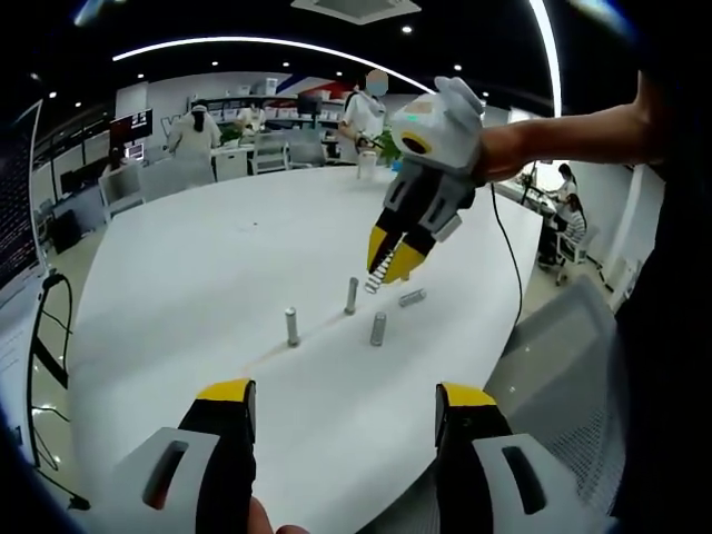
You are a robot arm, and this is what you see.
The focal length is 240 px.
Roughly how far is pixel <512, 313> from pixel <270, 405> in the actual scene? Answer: Close to 17.0 in.
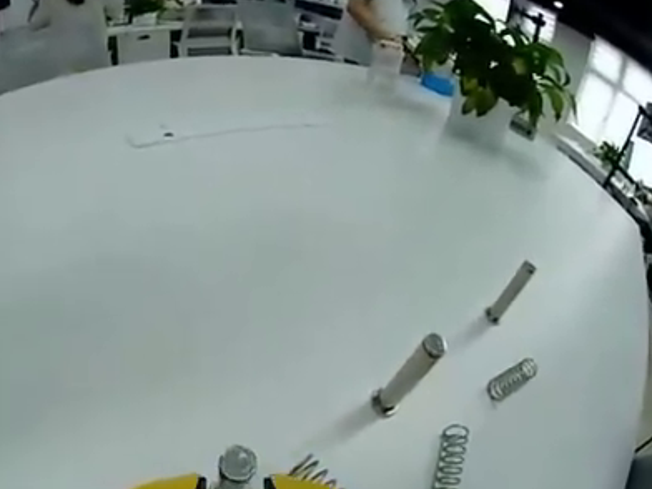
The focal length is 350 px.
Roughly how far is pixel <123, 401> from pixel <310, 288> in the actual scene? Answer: Close to 5.4 in.
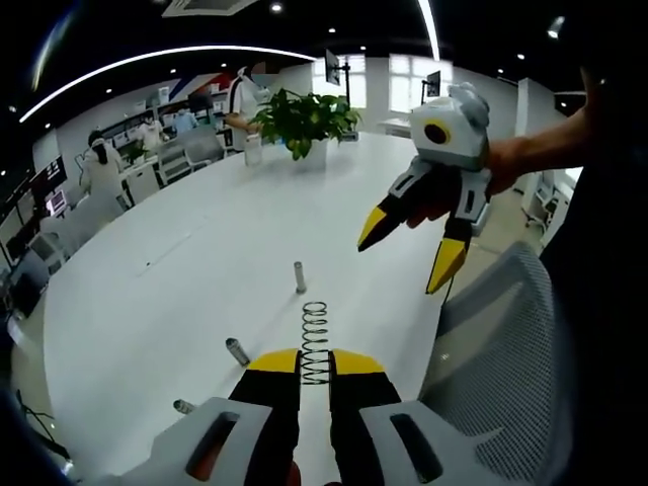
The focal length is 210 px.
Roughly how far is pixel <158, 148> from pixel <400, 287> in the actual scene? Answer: Close to 121.1 in.
